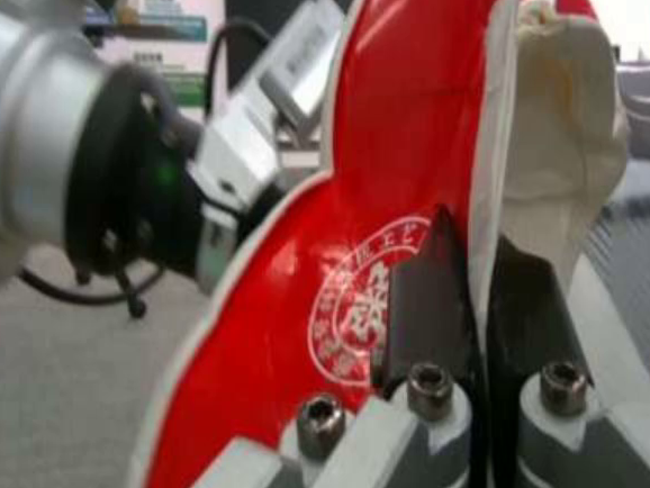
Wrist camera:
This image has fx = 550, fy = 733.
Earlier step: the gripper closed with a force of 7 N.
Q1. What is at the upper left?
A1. Part of a robot arm

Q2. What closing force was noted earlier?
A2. 7 N

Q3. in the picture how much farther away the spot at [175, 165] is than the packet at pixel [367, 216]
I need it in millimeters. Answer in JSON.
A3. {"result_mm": 70}

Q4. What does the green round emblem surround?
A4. The round emblem is white, not green, and it surrounds a printed white design.

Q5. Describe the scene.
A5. A gripper with dark fingers is at a glossy red item with pale edges and a round white emblem. A pale, wrinkled object is on the right, and a silver and black robot arm is on the left. The background is blurry, with a grey surface below.

